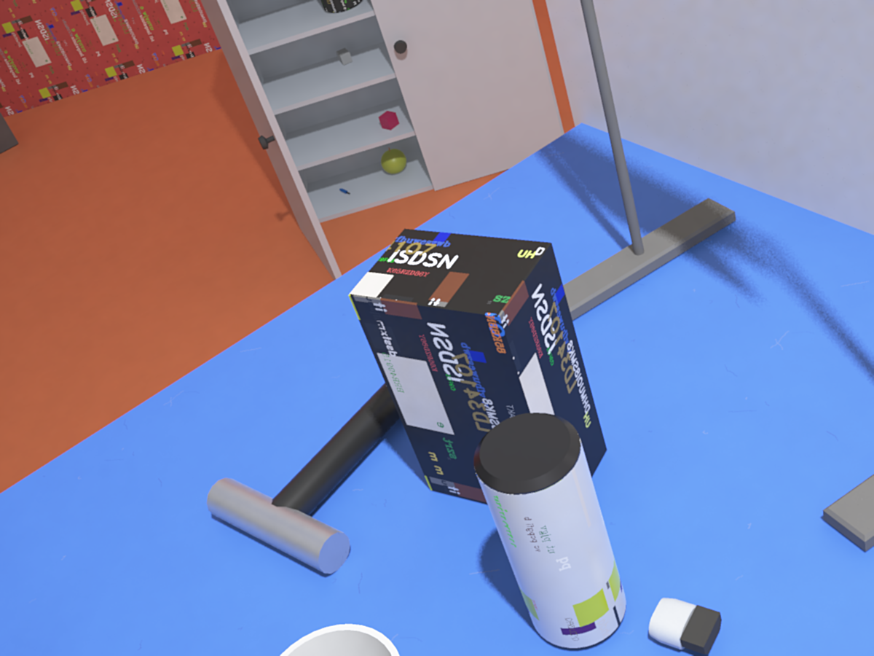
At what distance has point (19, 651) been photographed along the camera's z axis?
0.705 meters

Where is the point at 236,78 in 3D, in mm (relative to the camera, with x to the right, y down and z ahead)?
(-412, -512, 2241)

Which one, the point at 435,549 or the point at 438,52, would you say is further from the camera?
the point at 438,52

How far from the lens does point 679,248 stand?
32.30 inches

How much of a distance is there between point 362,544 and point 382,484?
5.0cm

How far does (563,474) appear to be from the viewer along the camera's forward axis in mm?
510

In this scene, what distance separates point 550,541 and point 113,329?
2034 millimetres

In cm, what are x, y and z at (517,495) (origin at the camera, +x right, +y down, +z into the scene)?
(3.8, 7.8, 51.1)

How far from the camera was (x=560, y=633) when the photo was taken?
1.898 feet

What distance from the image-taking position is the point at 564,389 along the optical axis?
63.0 cm

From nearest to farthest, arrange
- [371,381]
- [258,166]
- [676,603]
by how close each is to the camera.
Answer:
[676,603] → [371,381] → [258,166]

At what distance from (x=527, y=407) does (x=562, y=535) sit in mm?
89

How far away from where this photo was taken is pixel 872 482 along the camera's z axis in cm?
60.3

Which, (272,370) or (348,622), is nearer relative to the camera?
(348,622)

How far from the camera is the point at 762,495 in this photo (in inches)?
24.92

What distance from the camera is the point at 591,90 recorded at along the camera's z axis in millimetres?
975

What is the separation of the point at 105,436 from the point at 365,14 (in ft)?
5.098
